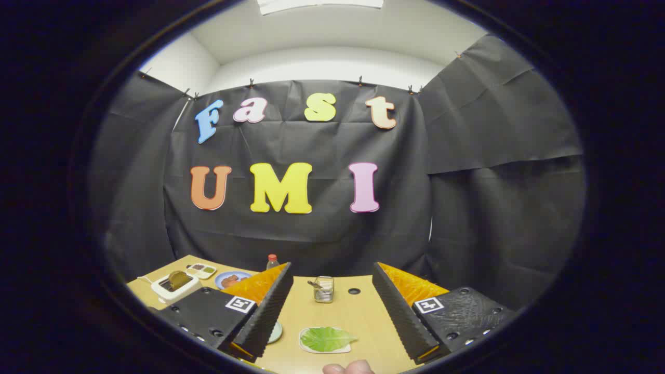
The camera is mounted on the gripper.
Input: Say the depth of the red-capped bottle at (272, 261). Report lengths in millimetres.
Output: Around 545 mm.
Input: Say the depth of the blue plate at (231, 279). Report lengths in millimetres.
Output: Around 564 mm.
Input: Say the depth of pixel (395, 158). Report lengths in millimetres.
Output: Around 919 mm.
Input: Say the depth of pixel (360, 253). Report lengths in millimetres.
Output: Around 928 mm.
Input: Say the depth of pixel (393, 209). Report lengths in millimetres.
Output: Around 932 mm.
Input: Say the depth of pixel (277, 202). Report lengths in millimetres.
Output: Around 893 mm.
